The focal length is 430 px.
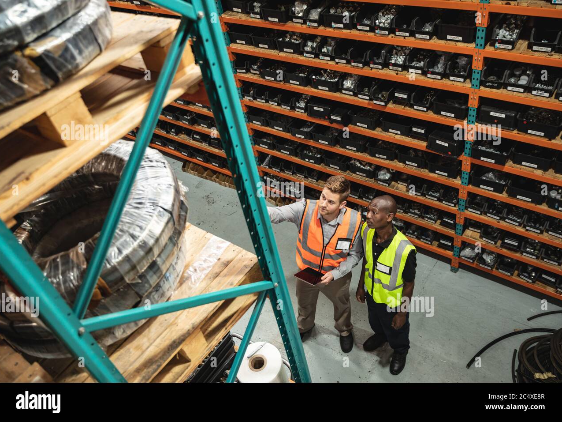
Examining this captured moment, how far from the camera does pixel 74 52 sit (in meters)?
1.35

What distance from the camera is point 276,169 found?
258 inches

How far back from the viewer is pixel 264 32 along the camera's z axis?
220 inches

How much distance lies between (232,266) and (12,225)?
128 cm

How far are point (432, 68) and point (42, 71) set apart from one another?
153 inches

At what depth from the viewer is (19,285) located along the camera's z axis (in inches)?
49.1

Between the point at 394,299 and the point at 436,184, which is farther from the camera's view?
the point at 436,184

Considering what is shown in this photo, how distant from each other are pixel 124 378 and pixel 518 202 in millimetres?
4167

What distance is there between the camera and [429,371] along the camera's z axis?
448 cm

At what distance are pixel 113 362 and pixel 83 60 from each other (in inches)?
53.4

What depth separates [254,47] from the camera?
17.8 feet

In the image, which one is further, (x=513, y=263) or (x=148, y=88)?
(x=513, y=263)

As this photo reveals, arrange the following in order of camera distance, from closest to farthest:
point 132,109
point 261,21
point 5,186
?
point 5,186
point 132,109
point 261,21

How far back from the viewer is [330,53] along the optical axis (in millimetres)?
4821

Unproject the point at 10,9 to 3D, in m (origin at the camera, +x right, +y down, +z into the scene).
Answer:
(-0.75, -0.56, 1.18)

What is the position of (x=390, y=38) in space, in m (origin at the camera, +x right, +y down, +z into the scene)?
(1.08, -1.71, 4.22)

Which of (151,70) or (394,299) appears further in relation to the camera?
(394,299)

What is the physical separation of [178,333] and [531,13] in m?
3.48

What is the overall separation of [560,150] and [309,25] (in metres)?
2.82

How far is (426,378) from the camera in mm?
4432

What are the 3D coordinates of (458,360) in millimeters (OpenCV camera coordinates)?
(1874, 1578, 4519)

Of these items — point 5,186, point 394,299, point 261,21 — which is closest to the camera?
point 5,186

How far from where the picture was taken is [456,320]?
487 cm
